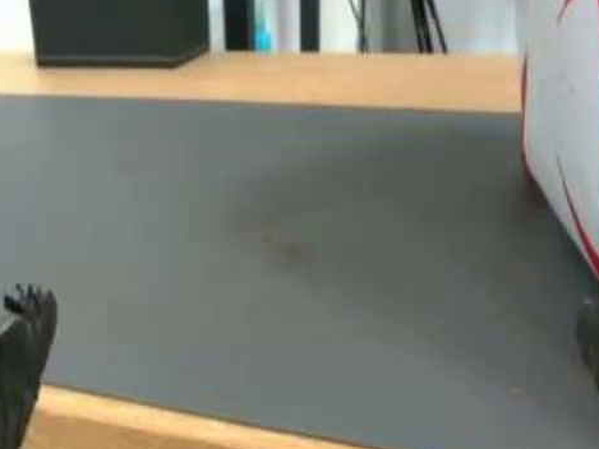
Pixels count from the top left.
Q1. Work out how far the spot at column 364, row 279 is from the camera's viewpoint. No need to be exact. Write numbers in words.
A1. Thirty-two centimetres.

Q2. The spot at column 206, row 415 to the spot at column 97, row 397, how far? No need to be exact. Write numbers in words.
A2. Five centimetres.

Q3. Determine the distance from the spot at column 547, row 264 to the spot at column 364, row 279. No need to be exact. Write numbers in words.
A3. Ten centimetres.

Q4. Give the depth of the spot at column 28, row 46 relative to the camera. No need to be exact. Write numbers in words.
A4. Ninety-six centimetres.

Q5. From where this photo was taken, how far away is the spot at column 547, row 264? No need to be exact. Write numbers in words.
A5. Thirty-three centimetres.

